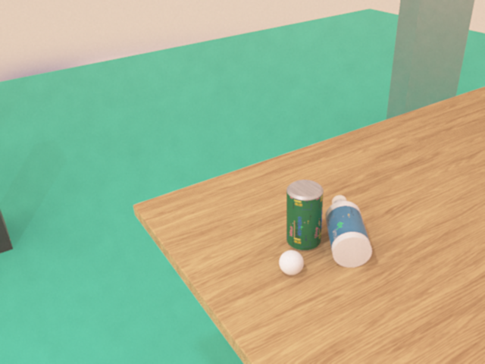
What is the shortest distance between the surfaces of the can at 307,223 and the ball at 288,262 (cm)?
3.6 cm

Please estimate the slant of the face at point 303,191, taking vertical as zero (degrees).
90 degrees

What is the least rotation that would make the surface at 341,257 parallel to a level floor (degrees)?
90 degrees

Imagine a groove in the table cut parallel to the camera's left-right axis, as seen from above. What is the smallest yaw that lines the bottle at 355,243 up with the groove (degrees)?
88 degrees

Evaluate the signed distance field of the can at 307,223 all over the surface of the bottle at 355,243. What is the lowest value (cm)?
1.1 cm

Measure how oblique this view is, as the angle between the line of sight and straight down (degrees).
59 degrees

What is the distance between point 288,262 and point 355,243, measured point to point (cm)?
12.2 cm

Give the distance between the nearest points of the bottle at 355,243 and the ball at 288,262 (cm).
5.3 cm

